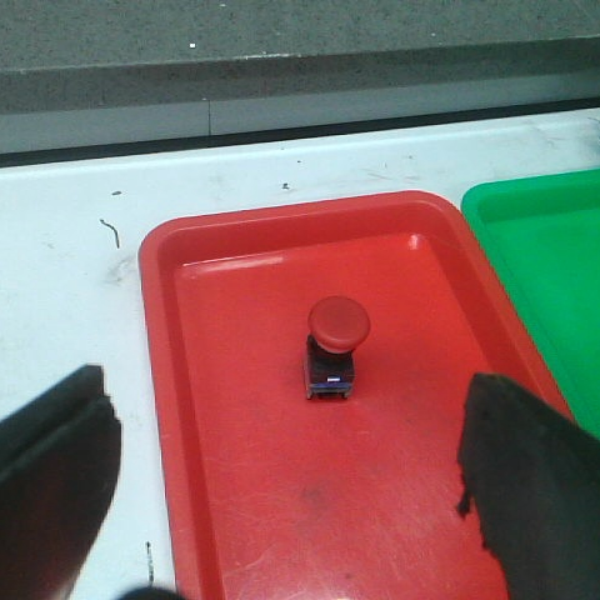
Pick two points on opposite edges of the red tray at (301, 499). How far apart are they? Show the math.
Actual span: about 25.9 cm
Opposite edges: (160, 428), (554, 383)
Apparent span = sqrt((554 - 160)^2 + (428 - 383)^2) = 397 px
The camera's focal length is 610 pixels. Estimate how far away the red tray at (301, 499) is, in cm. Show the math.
Depth = focal length * actual span / apparent span = 610 * 25.9 / 397 = 39.8 cm
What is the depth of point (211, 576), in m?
0.341
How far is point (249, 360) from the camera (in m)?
0.436
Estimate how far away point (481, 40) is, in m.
0.555
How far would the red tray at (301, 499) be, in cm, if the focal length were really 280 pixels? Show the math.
Depth = focal length * actual span / apparent span = 280 * 25.9 / 397 = 18.3 cm
